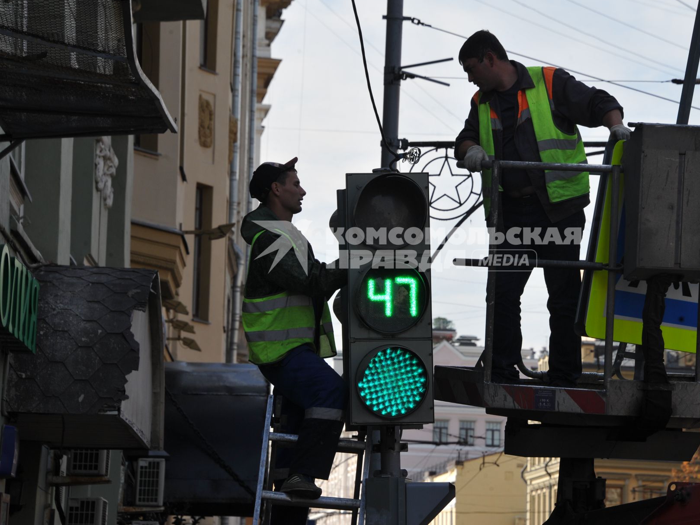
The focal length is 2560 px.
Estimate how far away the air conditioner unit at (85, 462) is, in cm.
2270.5
